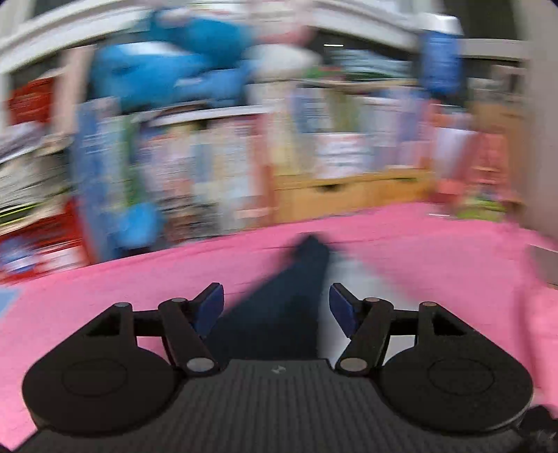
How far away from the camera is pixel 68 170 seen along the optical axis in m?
0.315

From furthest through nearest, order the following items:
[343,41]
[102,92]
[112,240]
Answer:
[343,41] > [112,240] > [102,92]

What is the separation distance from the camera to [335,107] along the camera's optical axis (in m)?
0.550

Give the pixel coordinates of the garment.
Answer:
(279,314)

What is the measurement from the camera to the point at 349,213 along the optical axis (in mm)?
528

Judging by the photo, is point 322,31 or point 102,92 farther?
point 322,31

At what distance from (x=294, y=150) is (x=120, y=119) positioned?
1.178 feet

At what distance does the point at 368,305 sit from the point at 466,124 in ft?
2.380

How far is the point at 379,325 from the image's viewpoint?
0.258 ft

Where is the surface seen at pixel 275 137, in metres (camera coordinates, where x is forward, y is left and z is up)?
(0.478, 0.005, 0.167)

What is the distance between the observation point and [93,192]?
35.0cm

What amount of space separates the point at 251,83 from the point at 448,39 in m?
0.603

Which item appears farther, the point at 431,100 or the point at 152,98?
the point at 431,100

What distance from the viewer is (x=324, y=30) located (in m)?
0.580

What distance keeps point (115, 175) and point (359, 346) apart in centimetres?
43.6

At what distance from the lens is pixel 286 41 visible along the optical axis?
47.0 cm

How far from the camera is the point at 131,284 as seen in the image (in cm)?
31.9

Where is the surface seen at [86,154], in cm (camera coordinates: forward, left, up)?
(32.5, 30.8, 11.4)
